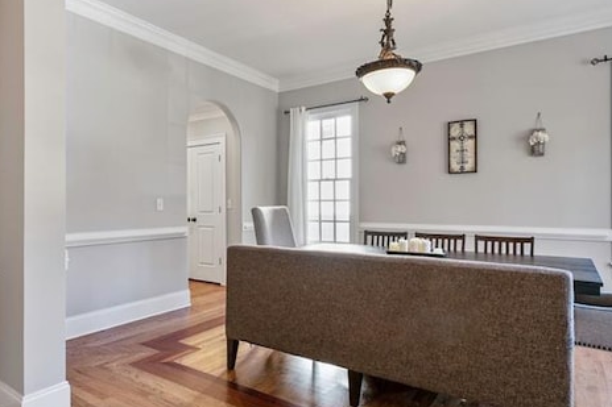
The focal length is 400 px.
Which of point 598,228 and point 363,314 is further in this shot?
point 598,228

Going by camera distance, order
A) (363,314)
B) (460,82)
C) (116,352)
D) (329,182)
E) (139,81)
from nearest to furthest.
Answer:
(363,314) < (116,352) < (139,81) < (460,82) < (329,182)

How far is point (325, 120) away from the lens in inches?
214

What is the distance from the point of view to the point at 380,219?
4917 millimetres

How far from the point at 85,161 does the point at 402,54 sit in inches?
140

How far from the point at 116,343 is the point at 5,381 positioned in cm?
117

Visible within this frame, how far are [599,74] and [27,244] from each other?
4.70m

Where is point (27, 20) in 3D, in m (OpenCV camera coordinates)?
(-1.37, -0.90, 1.87)

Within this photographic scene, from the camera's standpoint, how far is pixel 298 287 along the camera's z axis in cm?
229

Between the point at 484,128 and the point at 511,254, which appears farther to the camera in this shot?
the point at 484,128

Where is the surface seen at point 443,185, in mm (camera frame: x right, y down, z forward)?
(1506, -204, 4537)

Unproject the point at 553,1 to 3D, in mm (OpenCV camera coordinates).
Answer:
(2114, -1736, 3589)

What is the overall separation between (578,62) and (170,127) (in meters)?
3.99

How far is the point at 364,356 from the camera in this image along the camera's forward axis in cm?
209

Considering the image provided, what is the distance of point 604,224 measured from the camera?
384cm

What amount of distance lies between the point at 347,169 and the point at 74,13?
338 centimetres

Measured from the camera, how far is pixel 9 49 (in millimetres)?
1931

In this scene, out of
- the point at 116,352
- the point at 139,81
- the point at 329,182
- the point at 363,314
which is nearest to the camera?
the point at 363,314

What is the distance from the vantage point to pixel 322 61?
16.1 ft

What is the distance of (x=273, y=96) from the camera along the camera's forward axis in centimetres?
564

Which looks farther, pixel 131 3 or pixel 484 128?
pixel 484 128

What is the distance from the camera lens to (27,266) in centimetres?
186

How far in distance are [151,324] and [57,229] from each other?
1887 millimetres
